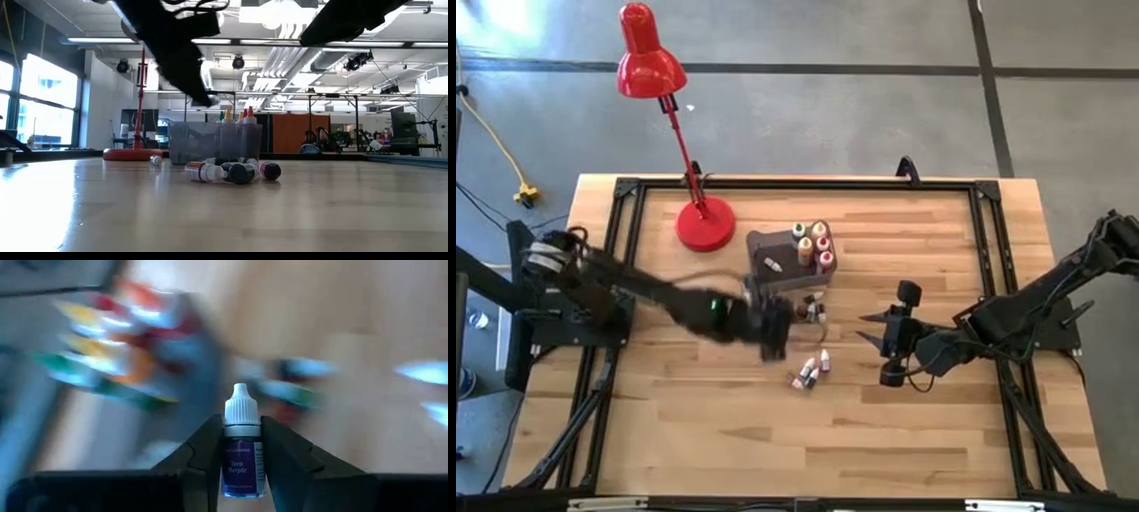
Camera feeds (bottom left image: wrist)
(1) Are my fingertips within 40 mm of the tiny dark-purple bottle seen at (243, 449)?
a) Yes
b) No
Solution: a
